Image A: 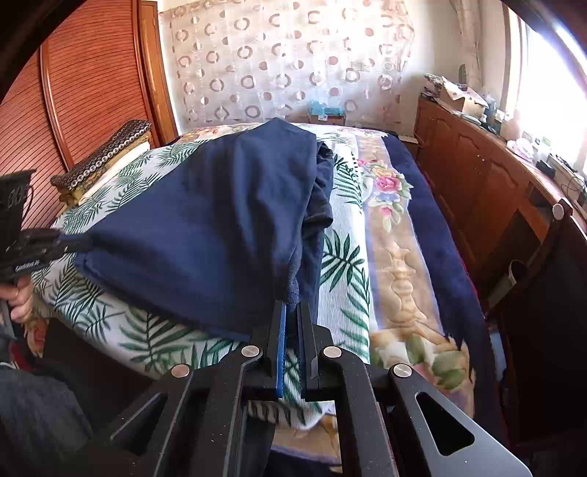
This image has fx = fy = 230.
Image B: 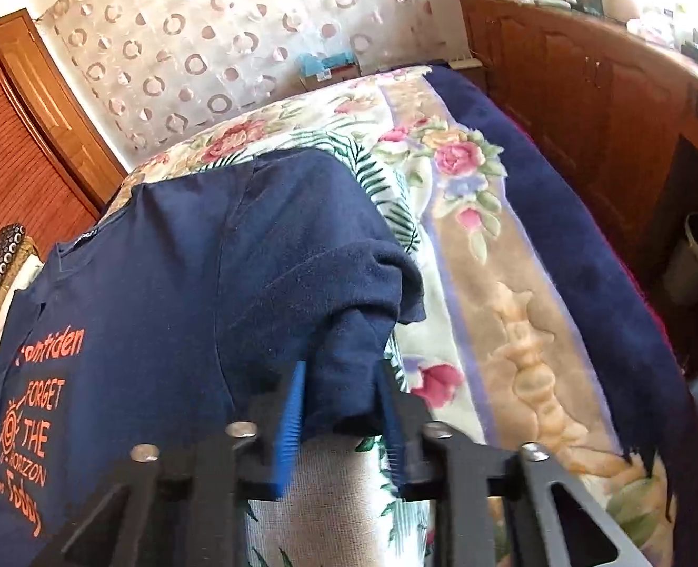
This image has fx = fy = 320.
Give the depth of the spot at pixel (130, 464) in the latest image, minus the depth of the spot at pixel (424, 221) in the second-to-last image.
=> -2.1 feet
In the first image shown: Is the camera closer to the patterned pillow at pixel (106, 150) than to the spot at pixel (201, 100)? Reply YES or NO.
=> YES
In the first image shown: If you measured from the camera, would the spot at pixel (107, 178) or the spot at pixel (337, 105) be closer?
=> The spot at pixel (107, 178)
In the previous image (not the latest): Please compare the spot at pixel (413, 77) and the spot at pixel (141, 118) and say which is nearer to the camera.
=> The spot at pixel (141, 118)
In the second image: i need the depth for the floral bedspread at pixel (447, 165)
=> 2.1 feet
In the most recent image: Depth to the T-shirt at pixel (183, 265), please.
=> 0.7 feet
